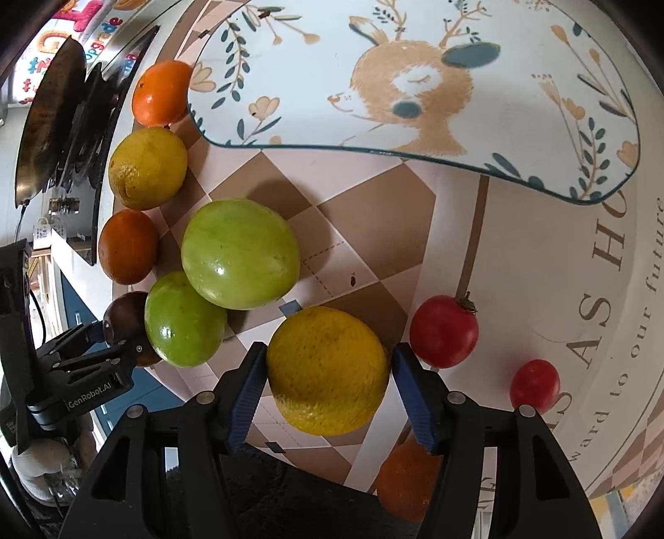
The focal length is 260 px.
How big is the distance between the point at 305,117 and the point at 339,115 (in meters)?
0.019

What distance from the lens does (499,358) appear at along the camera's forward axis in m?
0.107

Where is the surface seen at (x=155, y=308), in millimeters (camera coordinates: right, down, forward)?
(-100, 15, 120)

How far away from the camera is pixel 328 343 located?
9.5 centimetres

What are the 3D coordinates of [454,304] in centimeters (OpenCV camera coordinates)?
(5.1, 1.0, 9.7)

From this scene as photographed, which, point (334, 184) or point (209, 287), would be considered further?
point (334, 184)

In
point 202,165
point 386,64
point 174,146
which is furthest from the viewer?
point 202,165

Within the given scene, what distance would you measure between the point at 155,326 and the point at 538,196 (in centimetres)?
21.5

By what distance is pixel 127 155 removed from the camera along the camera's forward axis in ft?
0.351

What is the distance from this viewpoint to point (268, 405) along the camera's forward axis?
0.534ft

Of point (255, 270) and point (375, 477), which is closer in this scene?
point (255, 270)

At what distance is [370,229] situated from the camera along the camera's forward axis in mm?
121

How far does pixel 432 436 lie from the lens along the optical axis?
0.059 metres

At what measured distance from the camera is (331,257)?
13.0 centimetres

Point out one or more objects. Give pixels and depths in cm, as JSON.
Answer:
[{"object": "small orange fruit", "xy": [404, 481], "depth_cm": 9.3}, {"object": "deer-print cutting board", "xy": [415, 95], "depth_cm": 9.4}, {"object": "yellow citrus fruit", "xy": [327, 368], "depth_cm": 9.1}, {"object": "checkered mat", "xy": [373, 216], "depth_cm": 12.0}]

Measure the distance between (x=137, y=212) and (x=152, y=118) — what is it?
0.252ft

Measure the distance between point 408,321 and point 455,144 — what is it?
3.35 inches

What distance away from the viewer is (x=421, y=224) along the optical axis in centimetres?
11.3
